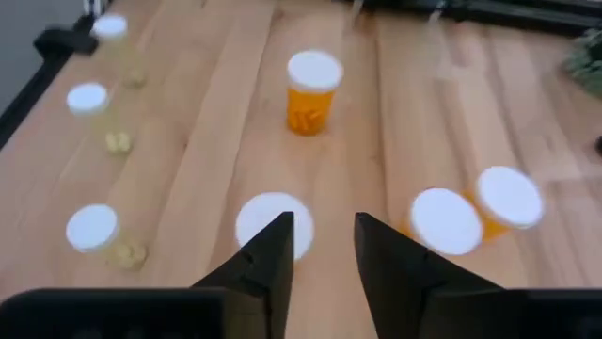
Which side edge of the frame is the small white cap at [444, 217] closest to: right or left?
Right

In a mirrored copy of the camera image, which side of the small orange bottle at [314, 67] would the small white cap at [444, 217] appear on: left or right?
Left

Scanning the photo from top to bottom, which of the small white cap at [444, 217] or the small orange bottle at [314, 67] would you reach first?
The small orange bottle

